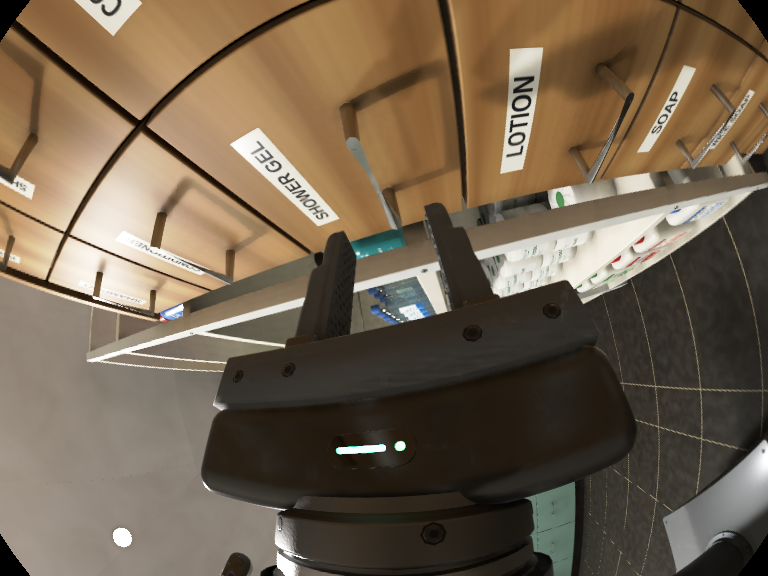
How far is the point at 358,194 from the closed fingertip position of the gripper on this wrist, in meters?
0.078

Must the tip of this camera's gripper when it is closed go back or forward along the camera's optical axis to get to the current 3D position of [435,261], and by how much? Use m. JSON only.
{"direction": "forward", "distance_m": 0.124}

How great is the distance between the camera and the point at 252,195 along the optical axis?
18.3 centimetres

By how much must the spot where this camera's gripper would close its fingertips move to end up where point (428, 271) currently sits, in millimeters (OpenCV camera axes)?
(46, 13, 146)

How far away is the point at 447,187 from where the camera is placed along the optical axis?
0.221 m

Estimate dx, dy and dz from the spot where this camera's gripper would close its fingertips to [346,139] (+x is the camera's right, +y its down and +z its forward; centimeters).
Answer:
(-2.1, -4.1, -3.2)

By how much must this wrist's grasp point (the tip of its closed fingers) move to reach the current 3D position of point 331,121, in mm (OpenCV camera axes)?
(-33, -66, -13)

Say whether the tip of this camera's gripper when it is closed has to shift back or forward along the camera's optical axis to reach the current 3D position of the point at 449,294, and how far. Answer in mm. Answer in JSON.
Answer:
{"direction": "back", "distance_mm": 56}

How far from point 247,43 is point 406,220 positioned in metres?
0.209

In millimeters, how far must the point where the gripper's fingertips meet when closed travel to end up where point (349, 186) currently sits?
74

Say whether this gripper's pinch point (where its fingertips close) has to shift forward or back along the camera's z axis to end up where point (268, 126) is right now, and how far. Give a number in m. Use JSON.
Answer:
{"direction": "back", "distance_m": 0.021}

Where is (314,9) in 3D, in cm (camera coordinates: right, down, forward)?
(-3.0, -11.9, 7.1)

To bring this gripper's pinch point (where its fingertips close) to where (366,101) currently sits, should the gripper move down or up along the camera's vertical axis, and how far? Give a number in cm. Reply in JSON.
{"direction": "up", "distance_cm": 7.3}

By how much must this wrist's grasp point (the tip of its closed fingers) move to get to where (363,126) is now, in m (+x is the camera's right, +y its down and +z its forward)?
(-0.015, -0.067, -0.005)

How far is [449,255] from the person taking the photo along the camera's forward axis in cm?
10.4

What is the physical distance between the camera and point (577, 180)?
0.224m

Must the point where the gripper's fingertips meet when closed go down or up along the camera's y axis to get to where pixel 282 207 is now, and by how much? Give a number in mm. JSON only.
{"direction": "up", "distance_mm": 34}

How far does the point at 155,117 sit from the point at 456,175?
21.7 centimetres

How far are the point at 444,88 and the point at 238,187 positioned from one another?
6.01 inches

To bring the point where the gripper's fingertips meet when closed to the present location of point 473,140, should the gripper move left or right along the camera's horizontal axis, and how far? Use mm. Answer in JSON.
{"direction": "right", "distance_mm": 61}
